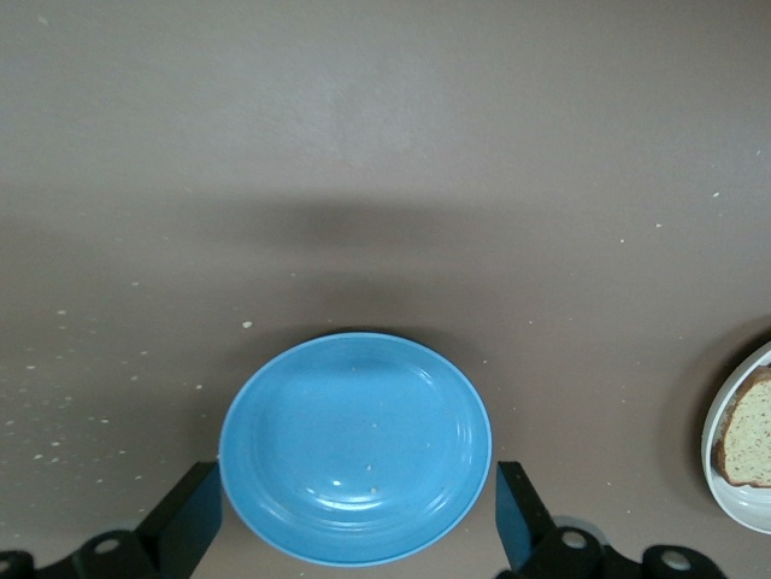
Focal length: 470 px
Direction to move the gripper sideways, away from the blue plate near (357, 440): right.
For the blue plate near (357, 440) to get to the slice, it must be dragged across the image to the right.
